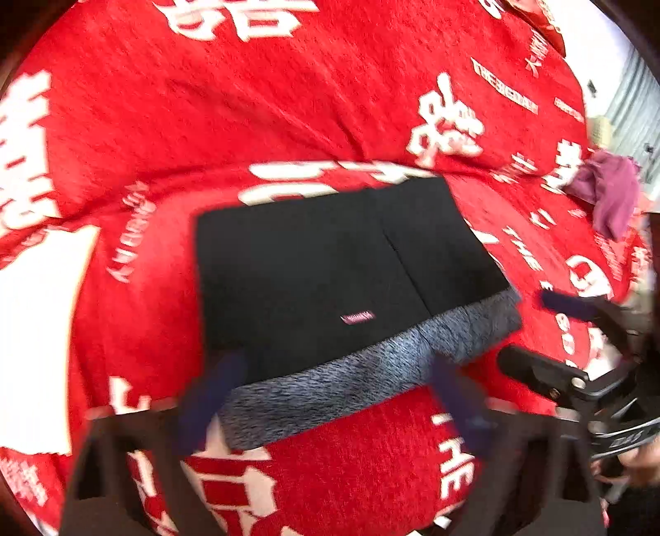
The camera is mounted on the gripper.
Operator: distance from camera to the red blanket located at x=247, y=103?
Robot: 27.0 centimeters
Operator: What's the distance from my viewpoint to the surface at x=512, y=202?
Robot: 49.5 centimeters
Operator: At what distance from the camera does the grey fleecy lining strip located at x=371, y=371 appear?
Robot: 15.4 centimeters
Operator: Please tell me the depth of the surface at x=297, y=155 as seen from the camera.
Robot: 36.4 centimeters
